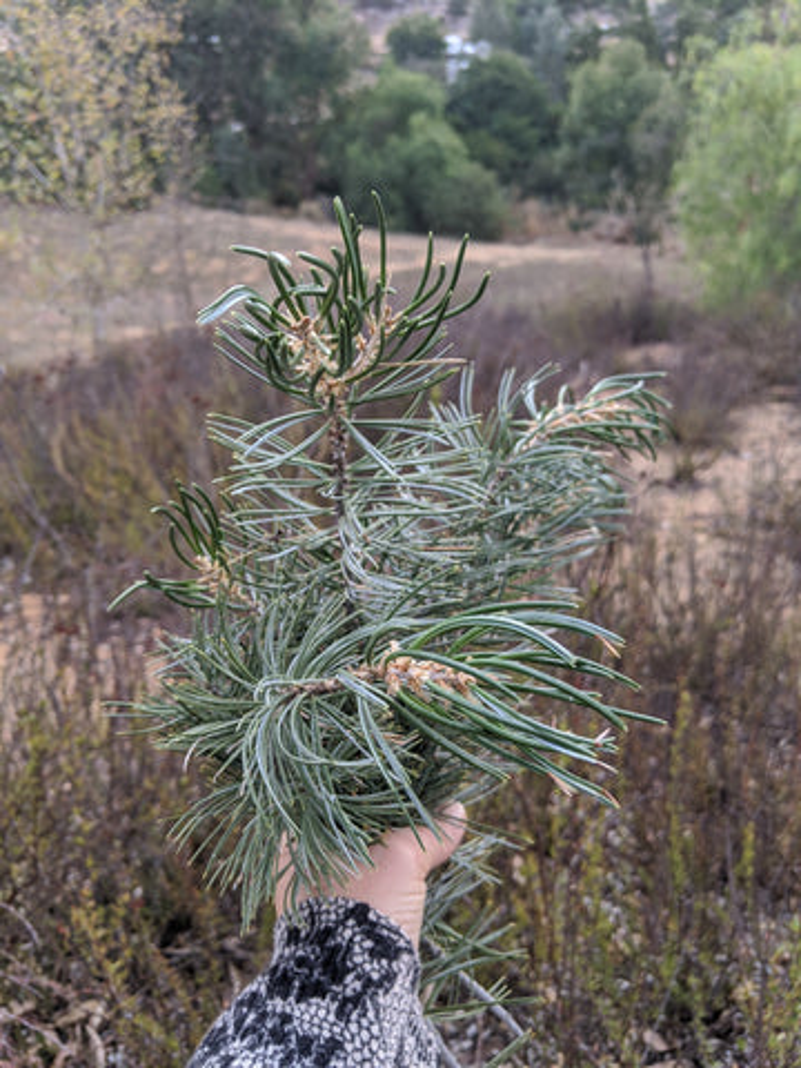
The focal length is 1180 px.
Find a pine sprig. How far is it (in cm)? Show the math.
Position in the image: (386, 577)
Edge pixels: (345, 871), (432, 243)
Apparent span = √((432 - 345)² + (871 - 243)²) = 634 px
Actual span ≈ 30.0 cm
Distance from the camera = focal length · actual span / apparent span = 1180 · 30.0 / 634 = 55.8 cm
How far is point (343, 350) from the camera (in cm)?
51.1
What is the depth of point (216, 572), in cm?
57.2
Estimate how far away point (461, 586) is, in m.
0.608
